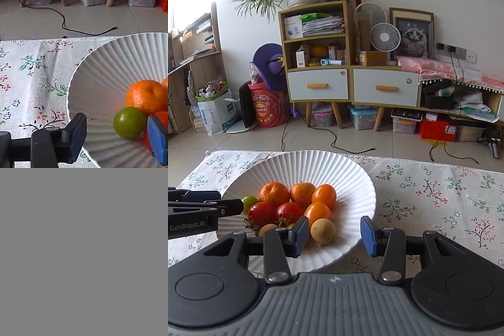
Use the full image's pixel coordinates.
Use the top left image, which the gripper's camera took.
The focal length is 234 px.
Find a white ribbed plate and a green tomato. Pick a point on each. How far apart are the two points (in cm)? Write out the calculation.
White ribbed plate: at (155, 51), depth ≈ 27.6 cm
Green tomato: at (129, 122), depth ≈ 18.2 cm
Difference in the image plane ≈ 7.1 cm
Depth difference = 27.6 − 18.2 = 9.4 cm
Straight-line distance = √(difference in the image plane² + depth difference²) = √(7.1² + 9.4²) = 11.8 cm
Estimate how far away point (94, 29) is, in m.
0.984
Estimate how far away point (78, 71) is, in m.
0.224
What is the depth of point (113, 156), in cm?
16.6
